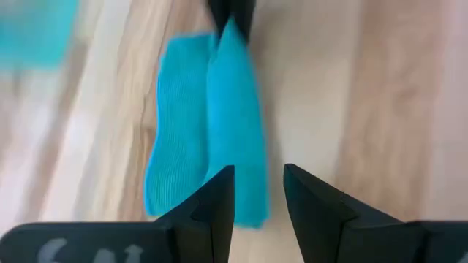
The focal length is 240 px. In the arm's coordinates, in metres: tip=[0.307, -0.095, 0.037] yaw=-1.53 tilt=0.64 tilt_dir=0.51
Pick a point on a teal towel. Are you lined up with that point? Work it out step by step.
Teal towel: at (210, 138)
Where the gripper would land, going straight down: (270, 177)
Gap right in the image ≈ -0.034 m
Gap up in the image ≈ 0.024 m
Image right, in the arm's axes = (cos(yaw), sin(yaw)) = (cos(-1.53), sin(-1.53)) = (0.041, -0.999)
Image up, in the arm's axes = (-sin(yaw), cos(yaw)) = (0.999, 0.041)
Move = gap right · image right + gap up · image up = -0.034 · (0.041, -0.999) + 0.024 · (0.999, 0.041) = (0.023, 0.035) m
Target = tip + move = (0.307, -0.095) + (0.023, 0.035) = (0.330, -0.060) m
Distance to move = √(0.023² + 0.035²) = 0.042 m
Lined up (within 0.02 m)? 0.042 ≥ 0.02, so no
